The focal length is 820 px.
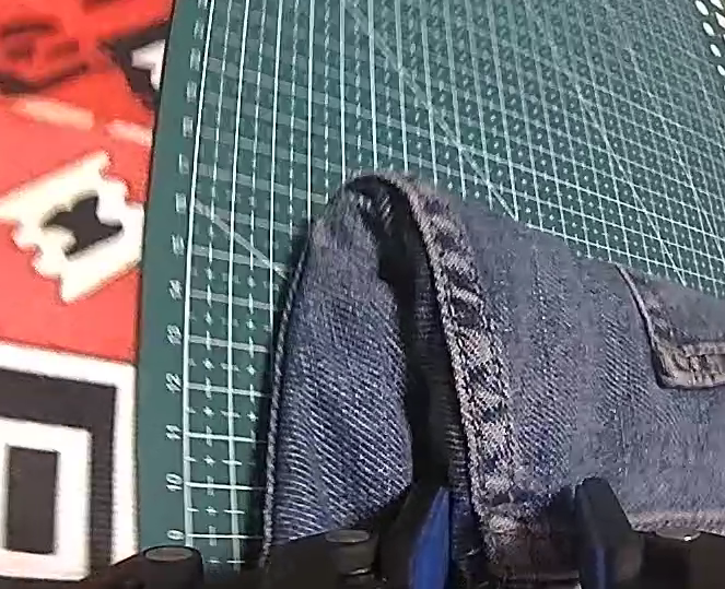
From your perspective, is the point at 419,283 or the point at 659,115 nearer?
the point at 419,283

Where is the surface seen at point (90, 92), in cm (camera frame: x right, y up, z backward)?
(-6.5, 4.6, -17.9)

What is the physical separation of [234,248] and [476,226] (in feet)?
0.180

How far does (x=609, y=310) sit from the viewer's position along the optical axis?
197 millimetres

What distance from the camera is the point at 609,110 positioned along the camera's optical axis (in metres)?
0.291

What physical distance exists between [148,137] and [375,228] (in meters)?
0.058

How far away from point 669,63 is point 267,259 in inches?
9.24

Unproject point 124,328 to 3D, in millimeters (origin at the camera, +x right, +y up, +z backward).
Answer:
(-50, -7, -165)

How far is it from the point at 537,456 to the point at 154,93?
122 mm

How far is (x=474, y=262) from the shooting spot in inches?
6.91

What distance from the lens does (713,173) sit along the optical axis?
1.046ft

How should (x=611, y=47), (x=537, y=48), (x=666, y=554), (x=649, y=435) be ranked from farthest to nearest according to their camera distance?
(x=611, y=47) > (x=537, y=48) > (x=649, y=435) > (x=666, y=554)

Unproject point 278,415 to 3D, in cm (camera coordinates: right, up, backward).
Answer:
(-1.7, -2.4, -16.3)

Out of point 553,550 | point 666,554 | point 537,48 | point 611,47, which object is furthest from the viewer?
point 611,47

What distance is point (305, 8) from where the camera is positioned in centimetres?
22.3

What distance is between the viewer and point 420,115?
0.762 feet

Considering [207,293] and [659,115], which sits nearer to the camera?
[207,293]

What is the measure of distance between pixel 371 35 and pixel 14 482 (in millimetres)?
160

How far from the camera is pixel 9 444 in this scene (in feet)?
0.470

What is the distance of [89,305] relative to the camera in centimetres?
16.2

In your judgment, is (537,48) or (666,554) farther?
(537,48)

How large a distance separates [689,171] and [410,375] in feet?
0.641

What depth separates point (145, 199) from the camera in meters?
0.177
